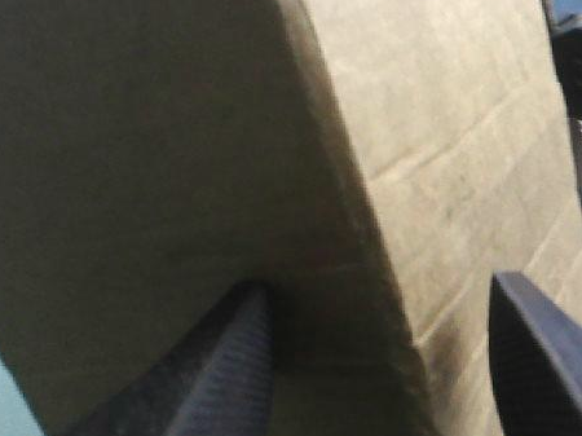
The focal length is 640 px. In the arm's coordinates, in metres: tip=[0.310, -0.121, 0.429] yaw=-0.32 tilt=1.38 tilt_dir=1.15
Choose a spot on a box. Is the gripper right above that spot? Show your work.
Box: pixel (391, 70)
Going straight down, the gripper lands at: (380, 322)
Offset right in the picture ≈ -0.014 m
Offset up in the picture ≈ 0.028 m
Picture right, in the arm's axes = (cos(yaw), sin(yaw)) = (cos(-0.32), sin(-0.32)) = (0.949, -0.315)
Picture up, in the arm's axes = (-sin(yaw), cos(yaw)) = (0.315, 0.949)
Move = offset right × picture right + offset up × picture up = -0.014 × (0.949, -0.315) + 0.028 × (0.315, 0.949) = (-0.004, 0.031) m
Goal = tip + move = (0.310, -0.121) + (-0.004, 0.031) = (0.306, -0.090) m
Distance to move = √((-0.004)² + 0.031²) = 0.031 m
Lined up (within 0.02 m)? 0.031 ≥ 0.02, so no
